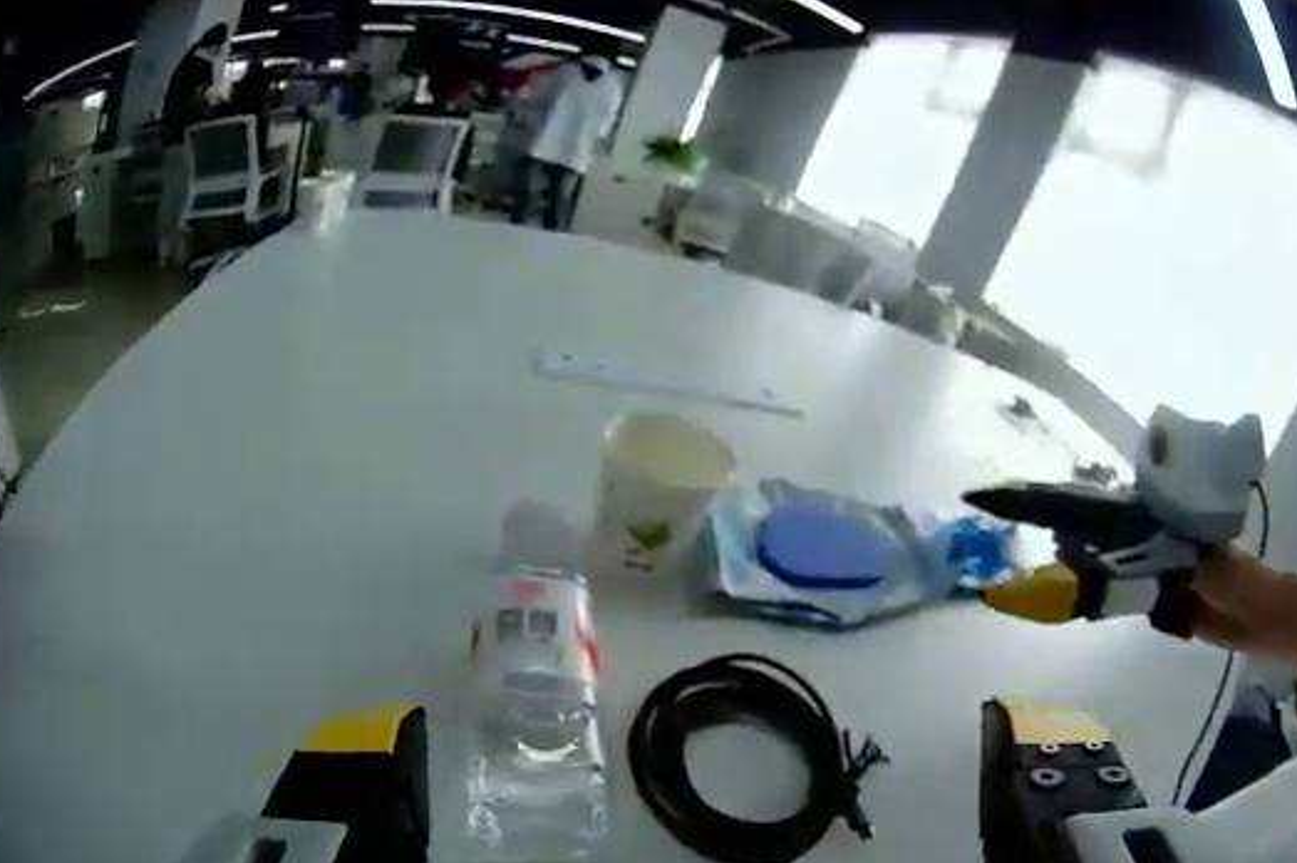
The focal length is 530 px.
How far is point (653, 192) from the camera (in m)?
2.843
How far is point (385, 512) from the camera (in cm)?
27.5
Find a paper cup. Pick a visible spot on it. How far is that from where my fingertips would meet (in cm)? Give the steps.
Where the fingertips would meet: at (678, 690), depth ≈ 12.4 cm
Paper cup: at (658, 492), depth ≈ 25.5 cm
Ahead = object depth − fingertip depth = 25.5 − 12.4 = 13.1 cm
Right of the fingertips ≈ -1.2 cm
Down from the fingertips ≈ -4.8 cm
Total distance = √(ahead² + right² + down²) = √(13.1² + (-1.2)² + (-4.8)²) = 14.0 cm
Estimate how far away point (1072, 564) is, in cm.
21.4
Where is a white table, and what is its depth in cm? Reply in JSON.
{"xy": [266, 499], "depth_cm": 24.3}
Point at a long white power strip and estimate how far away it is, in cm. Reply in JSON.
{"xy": [665, 383], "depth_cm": 52.3}
